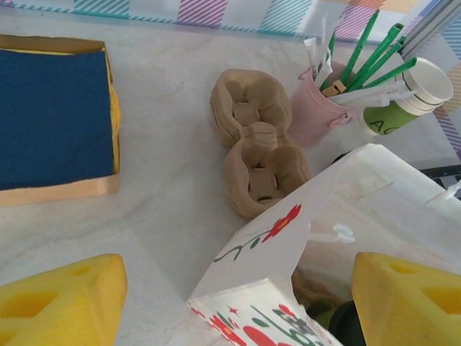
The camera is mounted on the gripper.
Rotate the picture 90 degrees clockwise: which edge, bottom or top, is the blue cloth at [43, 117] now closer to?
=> Top
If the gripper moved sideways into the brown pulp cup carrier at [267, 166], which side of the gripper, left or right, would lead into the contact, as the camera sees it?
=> Right
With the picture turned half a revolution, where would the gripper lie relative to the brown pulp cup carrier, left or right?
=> Right
